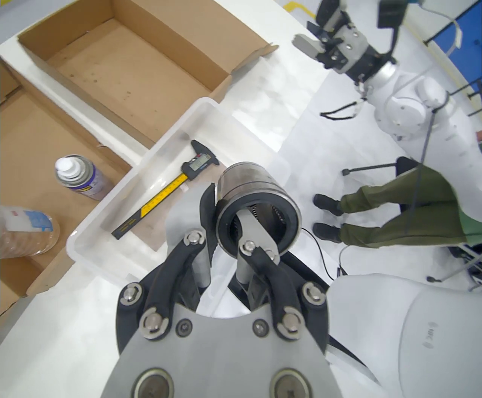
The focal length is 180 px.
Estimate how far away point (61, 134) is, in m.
0.302
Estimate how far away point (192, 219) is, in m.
0.103
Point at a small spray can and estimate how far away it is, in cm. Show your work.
Position in the image: (76, 172)
Edges: (76, 191), (91, 161)
Apparent span = sqrt((91 - 76)^2 + (191 - 161)^2) = 34 px
Physical span: about 4.3 cm
Depth = focal length * physical span / apparent span = 180 * 4.3 / 34 = 22.8 cm
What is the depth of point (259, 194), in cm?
11.3
